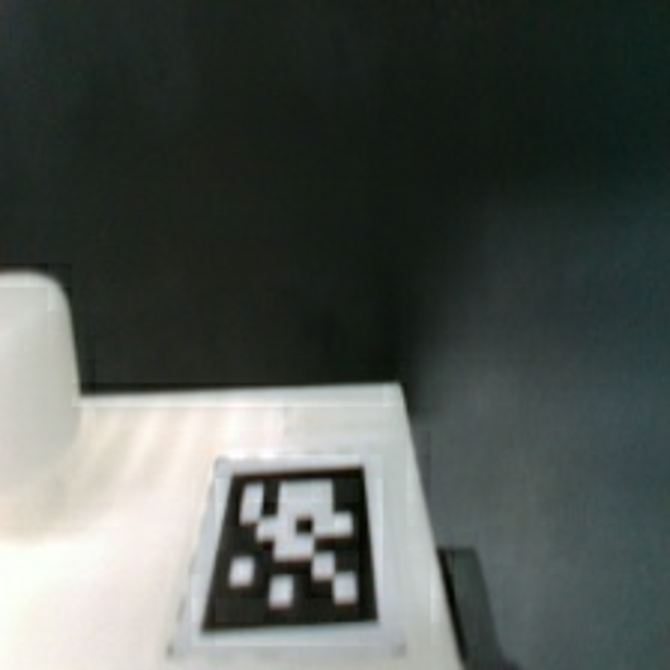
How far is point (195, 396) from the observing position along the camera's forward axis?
0.311 ft

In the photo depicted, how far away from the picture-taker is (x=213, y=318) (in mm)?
94

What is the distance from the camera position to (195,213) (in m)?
0.089

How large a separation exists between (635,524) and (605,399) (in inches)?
0.79

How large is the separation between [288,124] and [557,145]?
1.97 inches

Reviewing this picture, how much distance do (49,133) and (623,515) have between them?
0.125m

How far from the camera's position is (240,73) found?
0.084m

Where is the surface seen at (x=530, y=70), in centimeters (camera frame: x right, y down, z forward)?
(3.4, -2.6, 8.6)

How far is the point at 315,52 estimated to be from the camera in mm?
84

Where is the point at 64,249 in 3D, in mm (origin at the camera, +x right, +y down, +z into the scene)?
(-52, -9, 90)

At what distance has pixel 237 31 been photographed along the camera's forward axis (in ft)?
0.272

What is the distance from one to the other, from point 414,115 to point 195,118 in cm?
4.0

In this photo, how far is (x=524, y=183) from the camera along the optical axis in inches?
3.53

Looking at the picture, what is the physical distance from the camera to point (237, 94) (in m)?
0.085

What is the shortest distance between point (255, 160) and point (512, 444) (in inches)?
2.46

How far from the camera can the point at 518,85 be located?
0.282ft

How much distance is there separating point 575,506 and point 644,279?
0.030 meters

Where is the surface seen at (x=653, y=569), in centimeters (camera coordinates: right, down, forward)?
(7.1, 3.1, 10.8)
